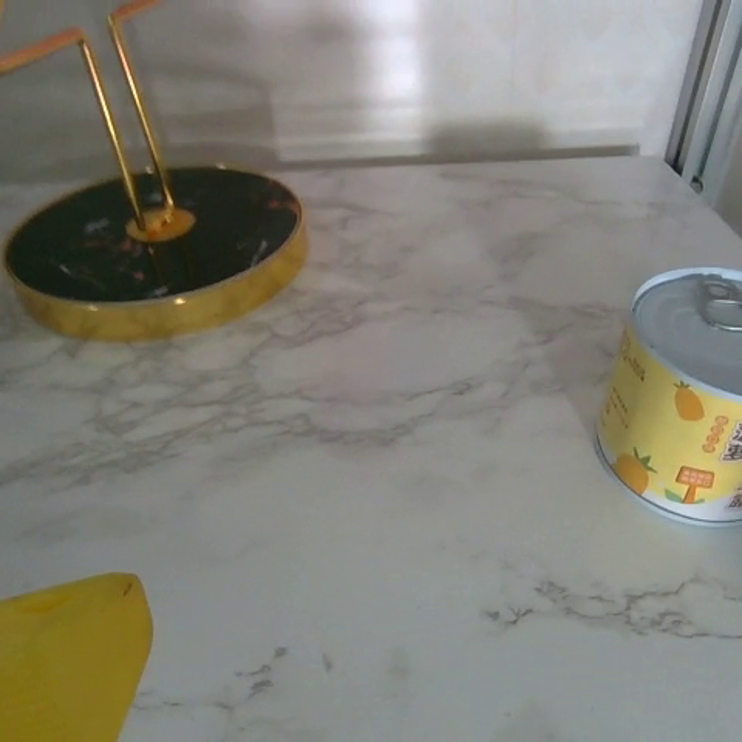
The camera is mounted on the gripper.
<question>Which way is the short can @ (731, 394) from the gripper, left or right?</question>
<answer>My answer: right.</answer>
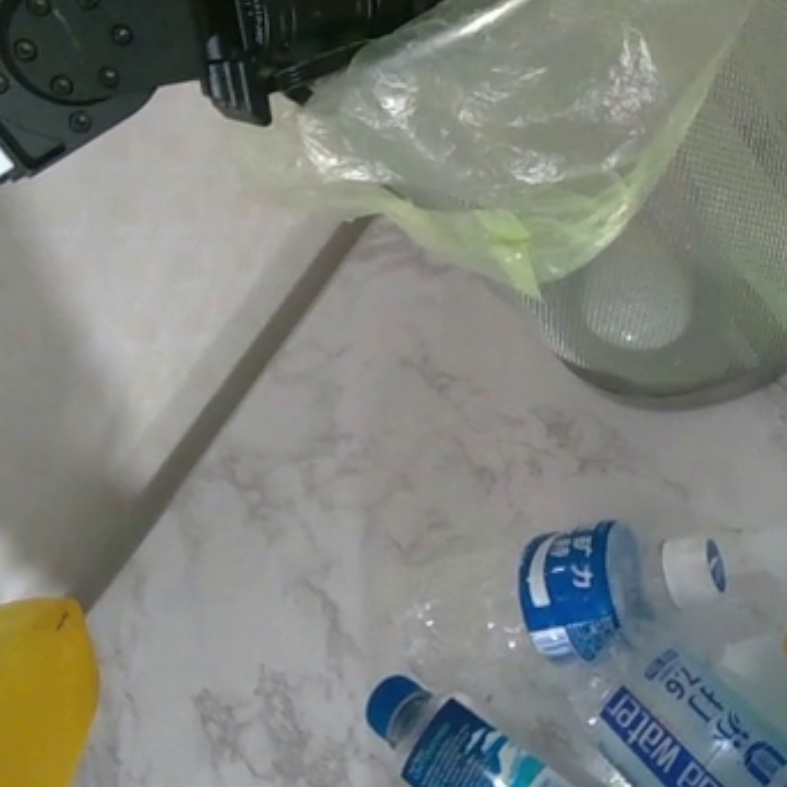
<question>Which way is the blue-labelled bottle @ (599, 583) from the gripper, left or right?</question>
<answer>My answer: right.</answer>
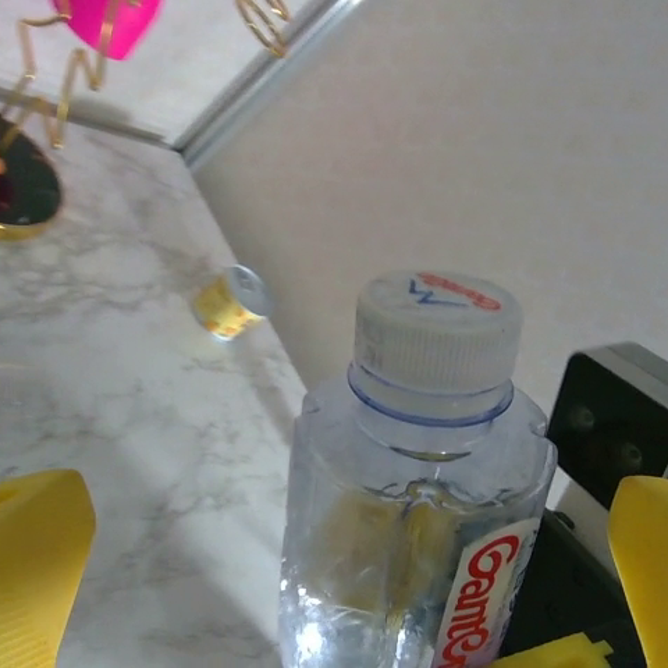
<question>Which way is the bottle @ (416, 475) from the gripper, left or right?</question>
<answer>My answer: right.</answer>
